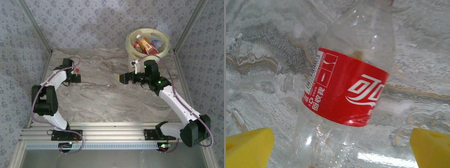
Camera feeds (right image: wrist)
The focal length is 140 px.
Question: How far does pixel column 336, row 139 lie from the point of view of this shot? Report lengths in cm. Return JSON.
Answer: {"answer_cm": 15.9}

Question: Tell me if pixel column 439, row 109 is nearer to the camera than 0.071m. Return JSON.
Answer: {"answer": false}

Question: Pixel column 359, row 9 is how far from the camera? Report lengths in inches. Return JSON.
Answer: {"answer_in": 5.7}

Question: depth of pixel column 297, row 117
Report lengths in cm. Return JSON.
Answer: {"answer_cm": 16.2}

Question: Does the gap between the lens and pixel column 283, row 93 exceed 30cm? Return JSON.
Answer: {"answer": false}

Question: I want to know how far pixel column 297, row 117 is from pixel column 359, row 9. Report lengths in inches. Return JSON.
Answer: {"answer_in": 5.5}

